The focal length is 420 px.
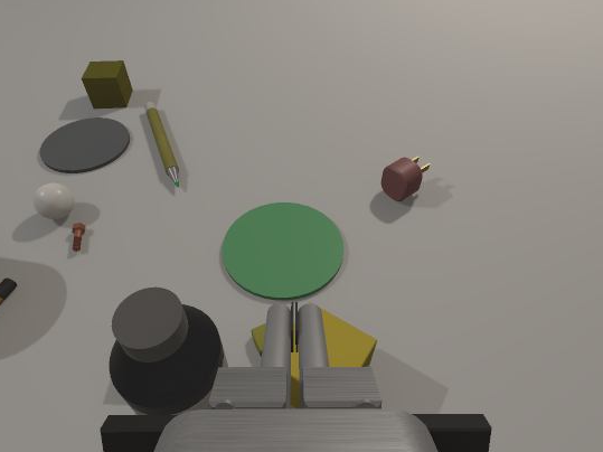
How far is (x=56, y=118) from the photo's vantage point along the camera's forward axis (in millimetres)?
469

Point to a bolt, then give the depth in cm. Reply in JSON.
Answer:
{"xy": [77, 235], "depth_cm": 34.6}

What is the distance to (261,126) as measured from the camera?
1.513 ft

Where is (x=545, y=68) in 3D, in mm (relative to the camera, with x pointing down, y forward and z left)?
(-201, 550, -310)

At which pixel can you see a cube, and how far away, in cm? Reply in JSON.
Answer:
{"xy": [107, 84], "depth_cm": 46.1}

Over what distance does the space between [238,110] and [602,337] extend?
0.396m

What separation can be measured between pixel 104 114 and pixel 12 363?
29.4 centimetres

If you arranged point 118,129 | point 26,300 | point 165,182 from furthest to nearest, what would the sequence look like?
point 118,129 → point 165,182 → point 26,300

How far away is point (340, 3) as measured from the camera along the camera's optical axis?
26.94 inches

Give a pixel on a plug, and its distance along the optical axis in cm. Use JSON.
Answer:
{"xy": [403, 178], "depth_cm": 36.3}

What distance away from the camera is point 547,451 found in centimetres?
25.1

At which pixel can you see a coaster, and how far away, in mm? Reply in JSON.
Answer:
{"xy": [282, 251], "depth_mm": 342}

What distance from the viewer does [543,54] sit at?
0.576 meters

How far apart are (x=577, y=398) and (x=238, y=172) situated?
318mm

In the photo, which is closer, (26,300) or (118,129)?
(26,300)

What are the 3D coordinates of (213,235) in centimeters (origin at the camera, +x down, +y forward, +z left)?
(0.8, 35.8, 7.6)

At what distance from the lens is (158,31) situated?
614 mm

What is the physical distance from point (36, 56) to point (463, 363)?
631mm

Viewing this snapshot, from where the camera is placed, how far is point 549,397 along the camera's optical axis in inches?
10.71

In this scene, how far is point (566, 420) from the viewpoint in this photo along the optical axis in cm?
26.3

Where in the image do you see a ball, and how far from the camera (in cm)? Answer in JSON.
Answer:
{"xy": [53, 200], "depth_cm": 34.6}

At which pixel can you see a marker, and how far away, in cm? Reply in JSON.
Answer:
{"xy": [162, 142], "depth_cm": 42.1}
